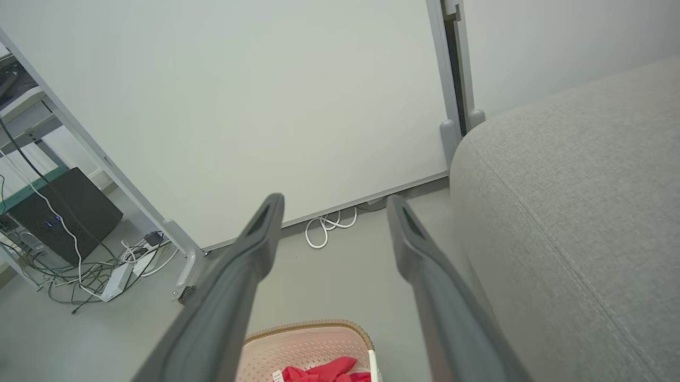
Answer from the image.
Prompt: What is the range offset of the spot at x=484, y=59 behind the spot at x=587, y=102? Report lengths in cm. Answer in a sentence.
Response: From the camera, the spot at x=484, y=59 is more distant than the spot at x=587, y=102 by 28.5 centimeters.

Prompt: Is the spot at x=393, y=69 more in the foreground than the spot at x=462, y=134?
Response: Yes.

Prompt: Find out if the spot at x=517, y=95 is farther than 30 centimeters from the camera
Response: Yes.

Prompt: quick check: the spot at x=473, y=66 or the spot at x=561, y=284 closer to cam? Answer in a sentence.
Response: When the spot at x=473, y=66 and the spot at x=561, y=284 are compared by distance to the camera, the closer is the spot at x=561, y=284.

